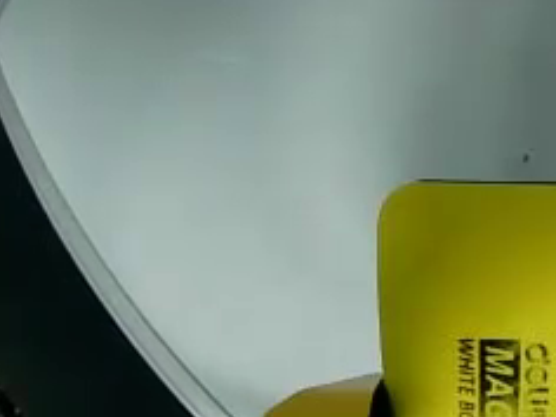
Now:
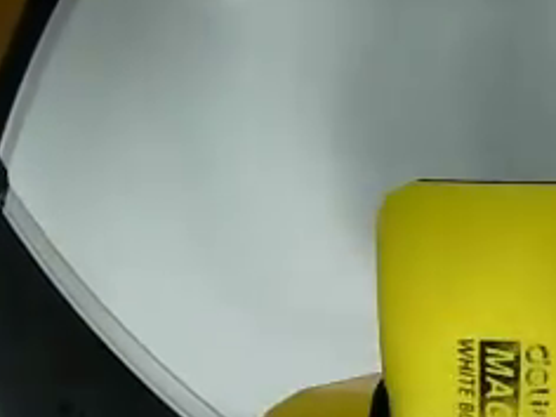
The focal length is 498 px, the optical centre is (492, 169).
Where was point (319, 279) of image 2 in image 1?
[174, 109]
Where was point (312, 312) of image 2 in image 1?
[164, 139]
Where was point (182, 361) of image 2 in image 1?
[71, 185]
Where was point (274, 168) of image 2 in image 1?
[165, 18]
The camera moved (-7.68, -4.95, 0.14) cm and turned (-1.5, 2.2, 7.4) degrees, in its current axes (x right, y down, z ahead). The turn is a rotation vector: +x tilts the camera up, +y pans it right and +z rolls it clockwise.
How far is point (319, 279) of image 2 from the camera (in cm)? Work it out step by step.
Match in image 1: (174, 109)
Lens distortion: too large to triangulate
Estimated depth: about 16.3 cm
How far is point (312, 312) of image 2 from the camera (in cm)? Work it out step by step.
Match in image 1: (164, 139)
Lens distortion: too large to triangulate
Estimated depth: about 16.3 cm
